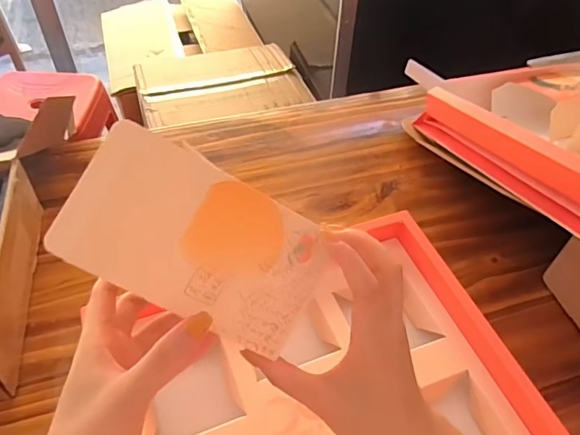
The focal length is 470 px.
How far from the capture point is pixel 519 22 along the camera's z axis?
1.684m

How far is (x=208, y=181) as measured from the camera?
276mm

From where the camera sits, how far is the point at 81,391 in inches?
9.95

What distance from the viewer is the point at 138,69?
149.2 cm

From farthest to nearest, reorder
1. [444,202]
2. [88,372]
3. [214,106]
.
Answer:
[214,106]
[444,202]
[88,372]

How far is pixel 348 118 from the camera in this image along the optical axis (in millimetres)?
788

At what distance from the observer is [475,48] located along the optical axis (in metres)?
1.813

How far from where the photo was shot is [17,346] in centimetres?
47.8

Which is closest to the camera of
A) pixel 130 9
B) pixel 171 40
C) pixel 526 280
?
pixel 526 280

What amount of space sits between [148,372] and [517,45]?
1.877m

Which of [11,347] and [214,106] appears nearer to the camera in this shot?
[11,347]

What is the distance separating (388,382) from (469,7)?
1.801 metres

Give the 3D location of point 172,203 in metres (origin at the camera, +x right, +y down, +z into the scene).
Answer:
(-0.067, -0.008, 0.270)

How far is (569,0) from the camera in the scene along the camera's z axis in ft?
5.086

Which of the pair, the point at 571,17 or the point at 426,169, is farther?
the point at 571,17

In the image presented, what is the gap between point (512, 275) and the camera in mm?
566

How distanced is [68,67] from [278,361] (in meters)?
2.297

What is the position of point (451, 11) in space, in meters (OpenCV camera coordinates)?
(0.602, -0.767, 1.768)

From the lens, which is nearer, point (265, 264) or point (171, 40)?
point (265, 264)

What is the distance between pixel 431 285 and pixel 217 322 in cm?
30.1

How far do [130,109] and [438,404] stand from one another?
4.713 ft

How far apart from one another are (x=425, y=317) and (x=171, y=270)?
12.55 inches

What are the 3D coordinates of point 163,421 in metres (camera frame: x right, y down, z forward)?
(-0.118, 0.190, 0.441)
